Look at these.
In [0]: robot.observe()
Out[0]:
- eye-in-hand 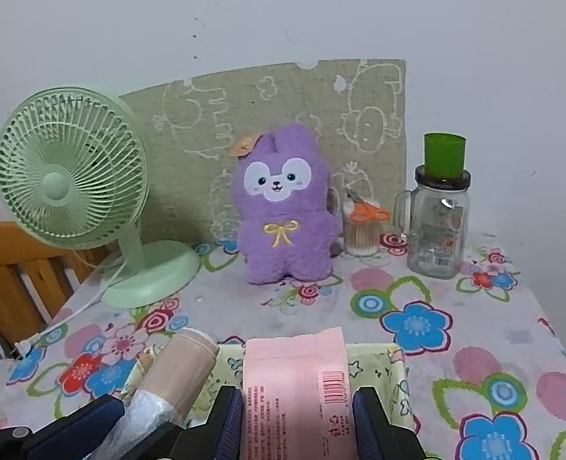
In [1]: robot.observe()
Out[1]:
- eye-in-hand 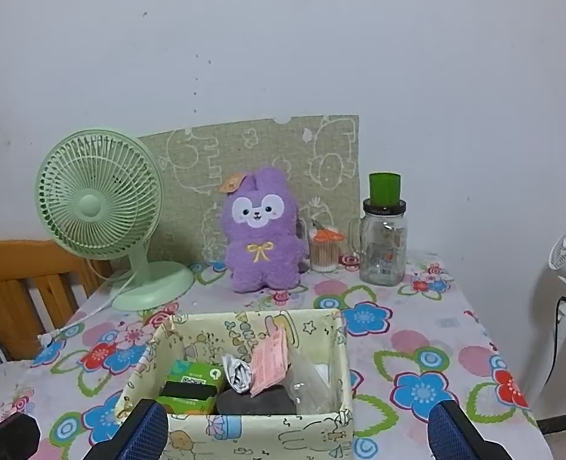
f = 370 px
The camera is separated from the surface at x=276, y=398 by 297 mm.
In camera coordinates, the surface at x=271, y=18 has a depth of 609 mm.
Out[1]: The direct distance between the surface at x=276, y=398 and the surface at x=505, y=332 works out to 758 mm.
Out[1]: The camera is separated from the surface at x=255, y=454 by 253 mm.
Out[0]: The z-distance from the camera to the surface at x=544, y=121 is 472 mm.
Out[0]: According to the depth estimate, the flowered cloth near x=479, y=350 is 338 mm from the camera.
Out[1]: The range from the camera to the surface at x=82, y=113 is 682 mm.
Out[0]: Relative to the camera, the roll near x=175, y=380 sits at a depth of 131 mm.
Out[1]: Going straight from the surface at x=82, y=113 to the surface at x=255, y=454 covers 738 mm.
